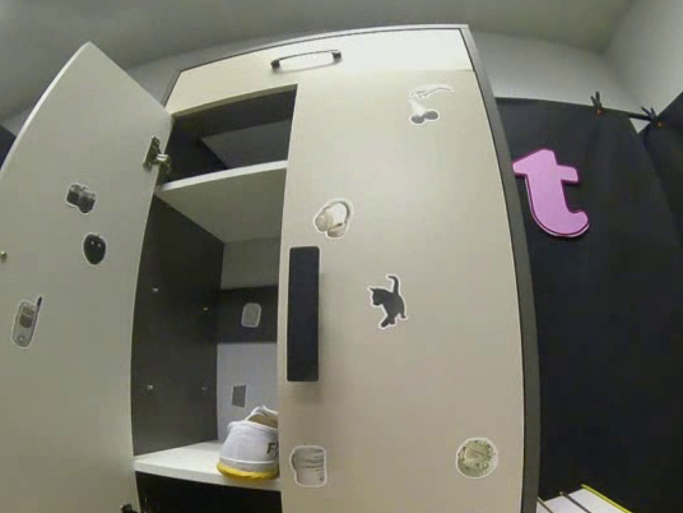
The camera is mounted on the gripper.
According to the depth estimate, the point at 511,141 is 39.1 inches from the camera.
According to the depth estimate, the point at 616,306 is 29.9 inches from the camera.
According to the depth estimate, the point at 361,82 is 21.7 inches from the camera.
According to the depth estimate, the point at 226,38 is 73.1 inches from the camera.
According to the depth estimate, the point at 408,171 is 18.4 inches from the camera.
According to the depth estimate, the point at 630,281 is 30.4 inches from the camera.
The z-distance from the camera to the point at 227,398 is 27.4 inches.
